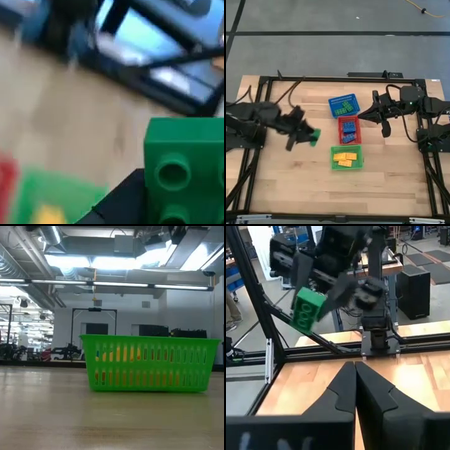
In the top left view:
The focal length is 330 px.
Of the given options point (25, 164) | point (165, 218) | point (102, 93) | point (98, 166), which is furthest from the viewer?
point (102, 93)

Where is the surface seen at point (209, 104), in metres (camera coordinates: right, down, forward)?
(0.221, -0.018, 0.716)

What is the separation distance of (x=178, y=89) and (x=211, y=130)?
2.305 ft

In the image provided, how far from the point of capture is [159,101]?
2.377 ft

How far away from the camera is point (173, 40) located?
0.976 m

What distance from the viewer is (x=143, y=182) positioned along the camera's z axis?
0.303 feet

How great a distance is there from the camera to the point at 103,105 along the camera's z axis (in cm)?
64.3

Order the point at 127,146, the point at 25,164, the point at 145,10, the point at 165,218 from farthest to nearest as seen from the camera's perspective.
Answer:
the point at 145,10 > the point at 127,146 > the point at 25,164 > the point at 165,218

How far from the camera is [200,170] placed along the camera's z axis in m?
0.082

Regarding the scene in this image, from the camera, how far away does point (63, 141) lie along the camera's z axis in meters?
0.533

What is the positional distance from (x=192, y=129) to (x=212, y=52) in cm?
59.1

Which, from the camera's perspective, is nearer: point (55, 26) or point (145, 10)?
point (55, 26)

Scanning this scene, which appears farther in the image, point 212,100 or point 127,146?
point 212,100

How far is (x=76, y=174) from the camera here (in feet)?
1.635

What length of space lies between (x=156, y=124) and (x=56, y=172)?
411mm

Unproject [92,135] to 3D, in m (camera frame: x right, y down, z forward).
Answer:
(-0.031, 0.041, 0.571)

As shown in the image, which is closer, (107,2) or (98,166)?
(98,166)

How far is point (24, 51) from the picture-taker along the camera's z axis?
645 millimetres

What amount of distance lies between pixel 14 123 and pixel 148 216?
1.483 feet

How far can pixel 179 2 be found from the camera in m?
1.058

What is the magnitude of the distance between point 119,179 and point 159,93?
0.857 feet

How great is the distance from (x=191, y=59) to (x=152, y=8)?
349mm

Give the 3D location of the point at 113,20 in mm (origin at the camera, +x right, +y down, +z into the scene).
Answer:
(10, -276, 1019)
